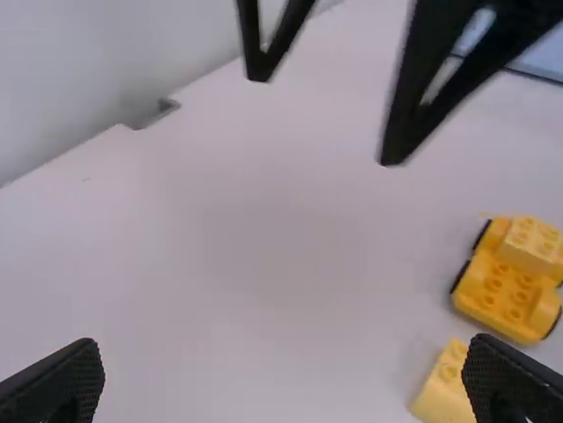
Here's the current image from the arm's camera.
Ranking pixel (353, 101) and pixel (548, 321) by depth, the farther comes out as pixel (353, 101).
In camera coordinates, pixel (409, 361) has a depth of 235 mm.
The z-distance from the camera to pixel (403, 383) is 225 mm.
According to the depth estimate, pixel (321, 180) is 351 mm from the camera.
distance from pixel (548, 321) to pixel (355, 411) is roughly 130 mm
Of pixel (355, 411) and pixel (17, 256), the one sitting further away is pixel (17, 256).
